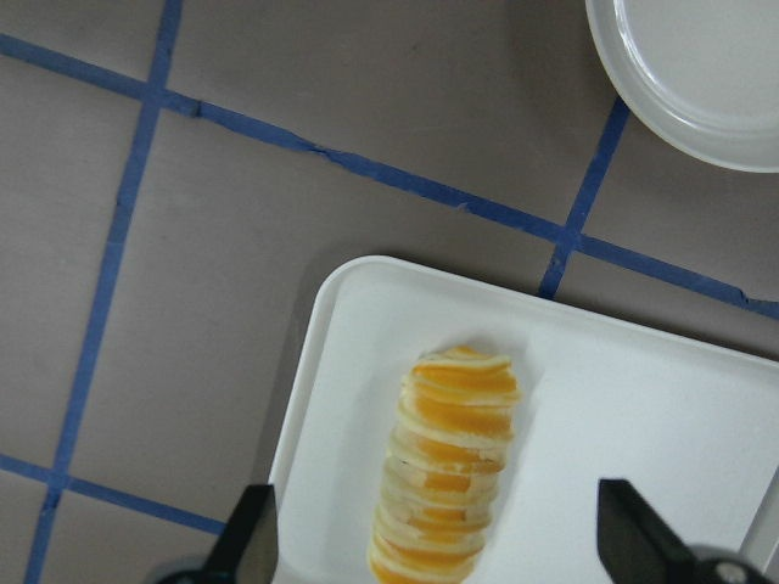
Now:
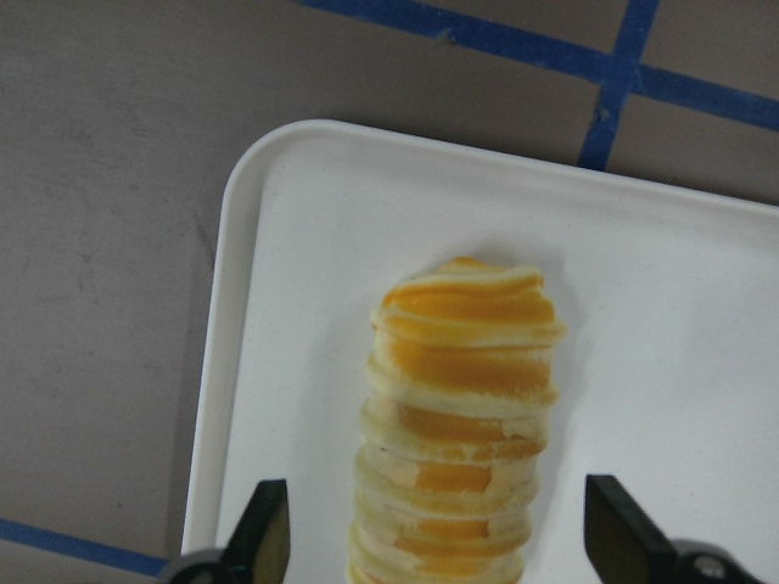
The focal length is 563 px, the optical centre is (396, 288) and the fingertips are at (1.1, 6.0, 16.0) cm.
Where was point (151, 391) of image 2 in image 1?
[247, 414]
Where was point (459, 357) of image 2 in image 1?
[457, 410]
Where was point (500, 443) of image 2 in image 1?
[477, 463]
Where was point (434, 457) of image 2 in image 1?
[437, 469]
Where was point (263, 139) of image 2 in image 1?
[345, 265]
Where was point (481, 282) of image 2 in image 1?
[474, 366]
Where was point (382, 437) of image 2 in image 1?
[404, 454]
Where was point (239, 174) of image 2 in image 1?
[328, 285]
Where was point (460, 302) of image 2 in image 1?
[461, 377]
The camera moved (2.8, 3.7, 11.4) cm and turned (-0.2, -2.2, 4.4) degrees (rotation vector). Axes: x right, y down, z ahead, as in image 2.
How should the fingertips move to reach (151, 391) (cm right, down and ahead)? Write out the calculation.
Match in image 1: (247, 414)
Lens distortion: small
With the camera's turn undone = (247, 414) rotated by (0.2, 2.2, -4.4) degrees = (280, 421)
Disparity in x = 280 - 151 = 129 px
Pixels from centre = 280 - 396 = -116 px
Depth = (focal length * move right - pixels from centre * move ahead) / disparity = (563 * 2.8 - (-116) * 11.4) / 129 = (1576.4 - (-1322.4)) / 129 = 2898.8 / 129 = 22.5 cm
Right of the camera = (x - centre x) * depth / focal length = (151 - 396) * 22.5 / 563 = -9.8 cm
Down from the camera = (y - centre y) * depth / focal length = (391 - 288) * 22.5 / 563 = 4.1 cm
Offset = (right, down, depth) - fingertips = (-9.8, 4.1, 22.5) - (1.1, 6.0, 16.0) = (-10.9, -1.9, 6.5) cm
Would closing now pinch that exact spot? no
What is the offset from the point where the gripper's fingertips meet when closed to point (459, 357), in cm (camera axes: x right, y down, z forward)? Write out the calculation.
Match in image 1: (457, 410)
Lens distortion: small
With the camera's turn undone = (457, 410) rotated by (0.2, 2.2, -4.4) degrees = (488, 403)
Disparity in y = 403 - 357 = 46 px
Pixels from centre = 403 - 288 = 115 px
Depth = (focal length * move down - pixels from centre * move ahead) / disparity = (563 * 3.7 - 115 * 11.4) / 46 = (2083.1 - 1311) / 46 = 772.1 / 46 = 16.8 cm
Right of the camera = (x - centre x) * depth / focal length = (459 - 396) * 16.8 / 563 = 1.9 cm
Down from the camera = (y - centre y) * depth / focal length = (357 - 288) * 16.8 / 563 = 2.1 cm
Offset = (right, down, depth) - fingertips = (1.9, 2.1, 16.8) - (1.1, 6.0, 16.0) = (0.8, -3.9, 0.8) cm
Would closing now pinch that exact spot? no
